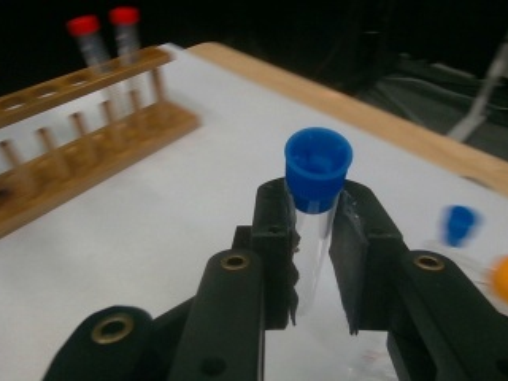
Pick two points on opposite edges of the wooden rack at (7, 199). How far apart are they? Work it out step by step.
Physical size ~ 10.7 cm
Opposite edges: (46, 81), (91, 186)
Apparent size = sqrt((91 - 46)**2 + (186 - 81)**2) = 114 px
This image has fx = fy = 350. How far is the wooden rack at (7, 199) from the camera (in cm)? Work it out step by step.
Distance = focal length * physical size / apparent size = 350 * 10.7 / 114 = 32.9 cm
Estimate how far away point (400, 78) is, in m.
1.936
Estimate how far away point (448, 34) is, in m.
1.907
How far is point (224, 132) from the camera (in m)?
0.427
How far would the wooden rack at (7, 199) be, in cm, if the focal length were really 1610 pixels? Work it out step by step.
Distance = focal length * physical size / apparent size = 1610 * 10.7 / 114 = 151.1 cm
